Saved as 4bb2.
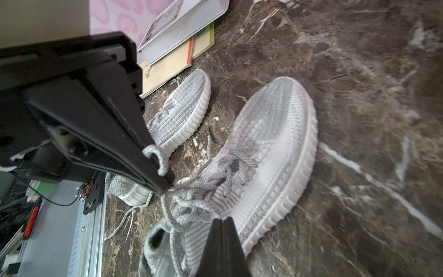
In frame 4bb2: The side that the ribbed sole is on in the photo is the right.
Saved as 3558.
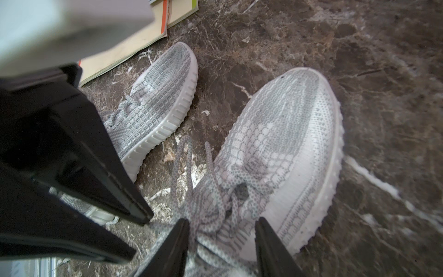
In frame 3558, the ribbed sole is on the right.
